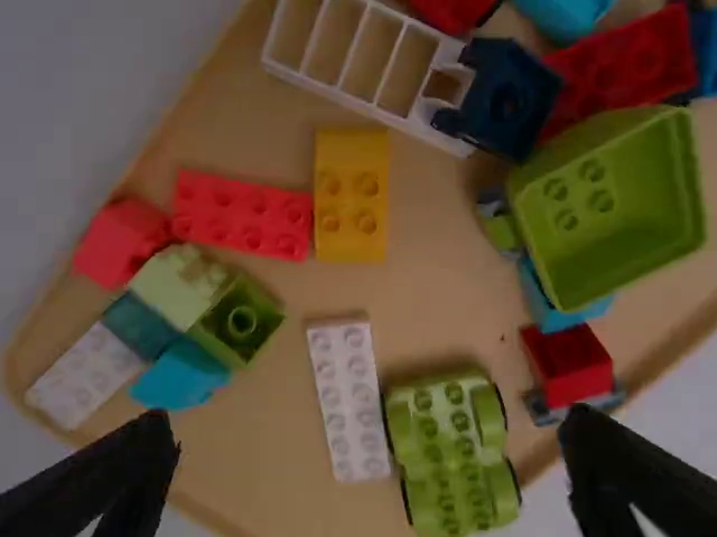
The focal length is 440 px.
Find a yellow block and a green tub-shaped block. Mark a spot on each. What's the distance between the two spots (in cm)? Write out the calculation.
Yellow block: pixel (351, 196), depth ~ 19.0 cm
Green tub-shaped block: pixel (605, 207), depth ~ 17.6 cm
Offset across the image ~ 10.4 cm
Depth offset = 19.0 - 17.6 = 1.4 cm
Total distance = sqrt(offset across the image**2 + depth offset**2) = sqrt(10.4**2 + 1.4**2) = 10.5 cm
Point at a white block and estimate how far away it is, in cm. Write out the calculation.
Position in the image: (348, 402)
Edge pixels: (320, 406), (379, 396)
Span in the image = sqrt((379 - 320)**2 + (406 - 396)**2) = 60 px
Real span ~ 3.2 cm
Distance = focal length * real span / span in the image = 440 * 3.2 / 60 = 23.5 cm
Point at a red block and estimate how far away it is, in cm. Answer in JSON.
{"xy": [243, 214], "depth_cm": 20.0}
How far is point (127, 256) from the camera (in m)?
0.19
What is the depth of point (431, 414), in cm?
22.0
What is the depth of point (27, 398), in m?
0.23
